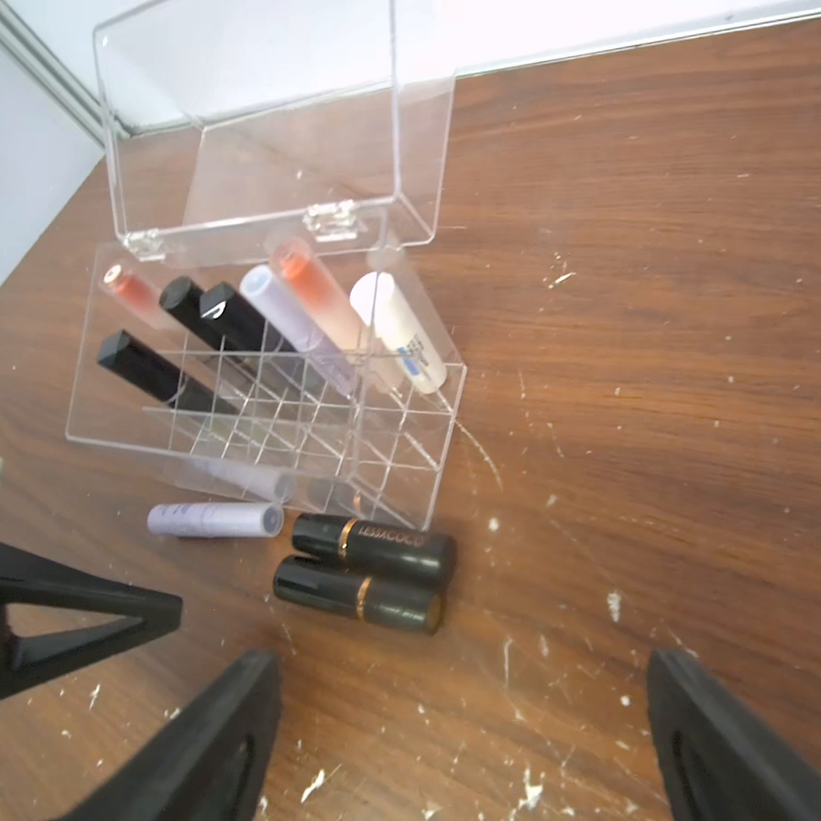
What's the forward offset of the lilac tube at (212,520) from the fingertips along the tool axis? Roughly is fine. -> In the gripper's forward direction, the gap from the tips to the lilac tube at (212,520) measures 14 cm.
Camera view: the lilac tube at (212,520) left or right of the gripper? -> To grasp the lilac tube at (212,520), the jaws have to slide left.
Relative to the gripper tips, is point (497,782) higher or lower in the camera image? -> In the camera image, point (497,782) appears lower than the gripper tips.
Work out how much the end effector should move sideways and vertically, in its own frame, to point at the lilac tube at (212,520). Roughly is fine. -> Aligning the claw with the lilac tube at (212,520) in gripper coordinates takes 13 cm to the left and 8 cm down.
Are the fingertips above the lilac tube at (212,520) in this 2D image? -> No.
